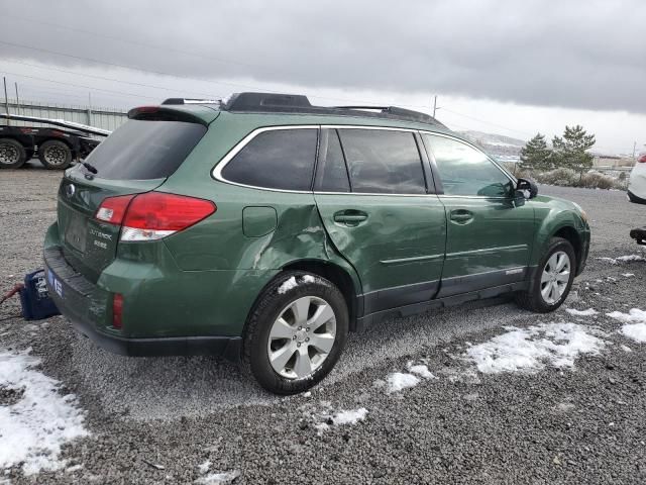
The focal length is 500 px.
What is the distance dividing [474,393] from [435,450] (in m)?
0.71

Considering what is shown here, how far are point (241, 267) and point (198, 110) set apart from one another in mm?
980

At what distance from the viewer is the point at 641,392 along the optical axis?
3270 millimetres

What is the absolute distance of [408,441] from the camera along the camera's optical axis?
2.63 meters

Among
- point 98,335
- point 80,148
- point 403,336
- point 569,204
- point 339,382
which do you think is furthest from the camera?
point 80,148

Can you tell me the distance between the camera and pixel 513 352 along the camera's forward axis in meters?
3.79

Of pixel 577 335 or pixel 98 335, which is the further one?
pixel 577 335

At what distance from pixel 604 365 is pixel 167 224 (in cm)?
319

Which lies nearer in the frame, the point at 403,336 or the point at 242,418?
the point at 242,418

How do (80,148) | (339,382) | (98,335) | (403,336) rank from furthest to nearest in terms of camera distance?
(80,148) > (403,336) > (339,382) > (98,335)

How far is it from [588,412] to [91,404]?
2.88 m

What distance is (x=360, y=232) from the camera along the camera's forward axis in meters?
3.13

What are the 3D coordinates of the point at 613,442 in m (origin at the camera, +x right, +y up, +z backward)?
(1.56, -1.07, -2.71)

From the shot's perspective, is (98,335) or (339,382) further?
(339,382)

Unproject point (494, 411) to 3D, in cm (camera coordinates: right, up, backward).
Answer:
(101, -99, -296)

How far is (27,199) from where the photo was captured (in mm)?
9758

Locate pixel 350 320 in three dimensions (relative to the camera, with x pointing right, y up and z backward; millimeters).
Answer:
(181, -510, -3287)

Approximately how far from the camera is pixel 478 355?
12.2ft

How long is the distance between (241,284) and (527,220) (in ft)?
8.85

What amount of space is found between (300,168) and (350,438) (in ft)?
5.04

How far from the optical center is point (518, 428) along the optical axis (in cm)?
280

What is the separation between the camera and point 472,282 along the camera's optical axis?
3.91 meters

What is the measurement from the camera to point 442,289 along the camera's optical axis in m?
3.72
